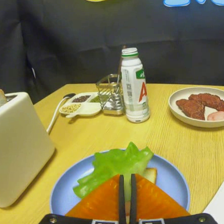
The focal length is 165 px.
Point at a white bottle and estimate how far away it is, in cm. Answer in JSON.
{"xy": [134, 87], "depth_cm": 38.6}
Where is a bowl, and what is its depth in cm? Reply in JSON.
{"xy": [204, 106], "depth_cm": 44.5}
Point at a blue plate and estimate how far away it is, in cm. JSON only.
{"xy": [174, 183], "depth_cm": 22.4}
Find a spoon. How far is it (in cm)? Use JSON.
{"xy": [56, 111], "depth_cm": 50.9}
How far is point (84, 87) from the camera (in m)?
0.796
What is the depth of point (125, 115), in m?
0.482
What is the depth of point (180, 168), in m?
0.270
